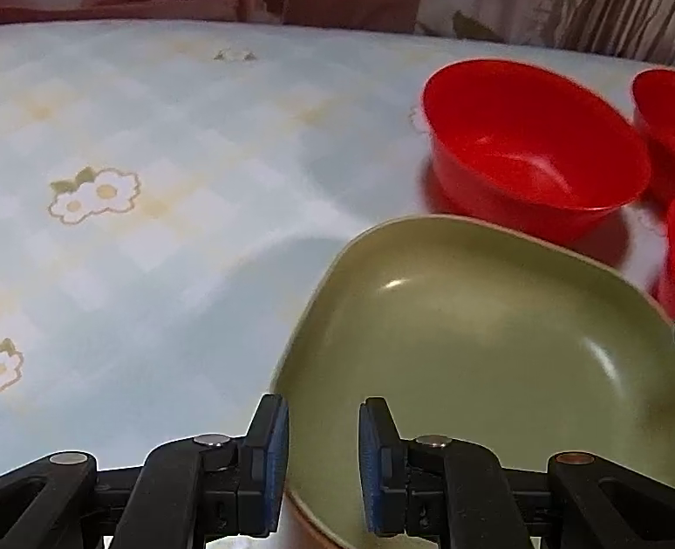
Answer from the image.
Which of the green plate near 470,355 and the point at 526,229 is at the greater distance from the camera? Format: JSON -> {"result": "point at 526,229"}
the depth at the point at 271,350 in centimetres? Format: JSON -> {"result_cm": 26.2}
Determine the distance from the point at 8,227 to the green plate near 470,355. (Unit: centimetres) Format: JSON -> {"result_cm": 22.0}
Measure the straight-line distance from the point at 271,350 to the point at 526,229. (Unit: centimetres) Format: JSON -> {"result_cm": 12.4}
